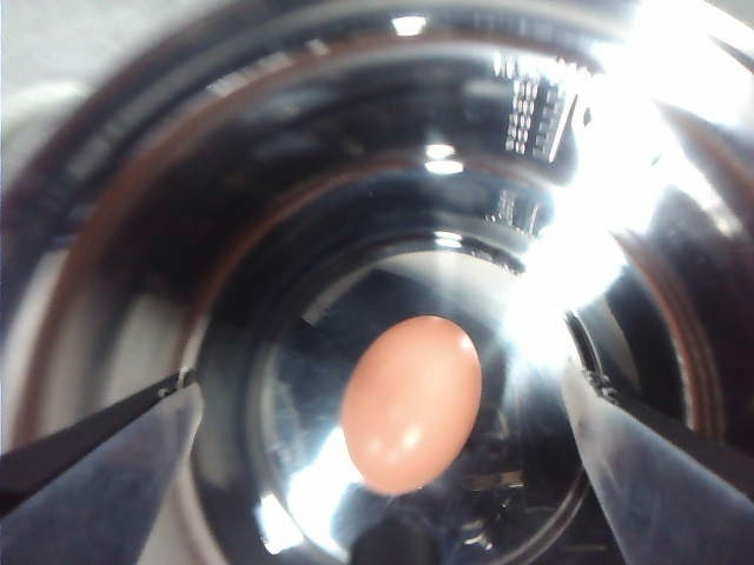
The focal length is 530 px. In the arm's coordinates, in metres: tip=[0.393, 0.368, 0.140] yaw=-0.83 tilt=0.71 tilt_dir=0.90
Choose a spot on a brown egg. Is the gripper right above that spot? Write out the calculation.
Brown egg: at (409, 411)
Spot straight below the gripper: (395, 394)
Error right in the image ≈ 0.004 m
Error up in the image ≈ -0.005 m
Image right, in the arm's axes = (cos(yaw), sin(yaw)) = (cos(-0.83), sin(-0.83)) = (0.675, -0.738)
Image up, in the arm's axes = (-sin(yaw), cos(yaw)) = (0.738, 0.675)
Move = error right × image right + error up × image up = 0.004 × (0.675, -0.738) + (-0.005) × (0.738, 0.675) = (-0.001, -0.006) m
Target = tip + move = (0.393, 0.368) + (-0.001, -0.006) = (0.392, 0.362) m
Length of the move = √((-0.001)² + (-0.006)²) = 0.006 m
Lined up (within 0.02 m)? 0.006 < 0.02, so yes
